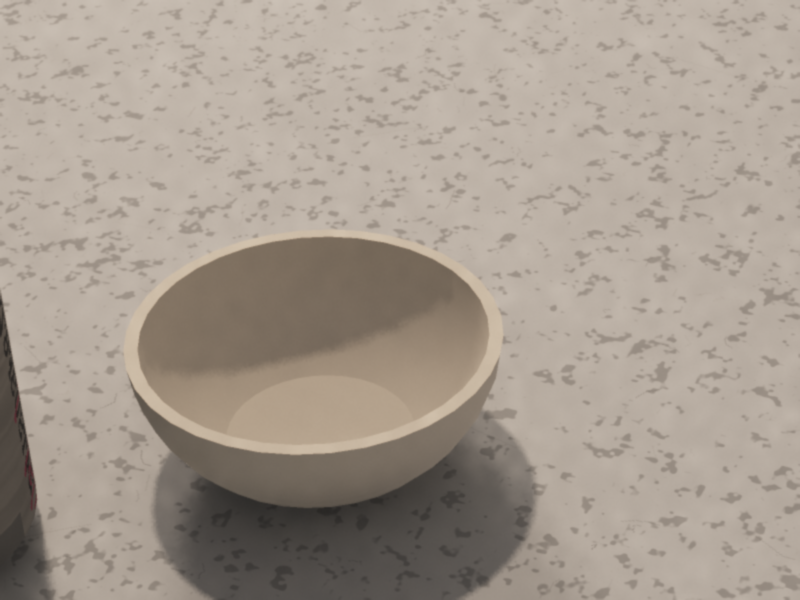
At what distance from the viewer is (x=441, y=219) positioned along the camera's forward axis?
523mm

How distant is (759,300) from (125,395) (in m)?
0.16

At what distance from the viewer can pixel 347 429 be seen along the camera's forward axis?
1.463 ft

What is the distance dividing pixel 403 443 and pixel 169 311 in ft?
0.24

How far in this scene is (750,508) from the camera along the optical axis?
1.397 ft

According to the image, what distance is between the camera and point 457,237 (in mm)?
516

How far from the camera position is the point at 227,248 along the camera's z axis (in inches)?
18.02

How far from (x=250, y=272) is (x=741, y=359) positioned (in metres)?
0.12

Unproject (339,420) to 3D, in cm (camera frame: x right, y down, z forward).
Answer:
(-1.4, 2.7, 44.9)

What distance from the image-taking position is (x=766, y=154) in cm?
54.5

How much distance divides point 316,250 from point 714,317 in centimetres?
10.0

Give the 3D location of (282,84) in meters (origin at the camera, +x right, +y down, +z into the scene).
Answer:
(-0.035, -0.064, 0.586)

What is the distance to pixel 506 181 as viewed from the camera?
53.8 cm

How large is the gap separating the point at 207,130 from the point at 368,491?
185mm

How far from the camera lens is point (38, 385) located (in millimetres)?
470

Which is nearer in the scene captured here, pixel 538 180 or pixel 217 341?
pixel 217 341

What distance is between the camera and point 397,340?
0.46 m

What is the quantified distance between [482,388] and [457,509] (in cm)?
3.1

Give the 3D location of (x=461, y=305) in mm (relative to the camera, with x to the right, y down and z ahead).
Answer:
(14, 1, 447)

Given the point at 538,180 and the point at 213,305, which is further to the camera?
the point at 538,180
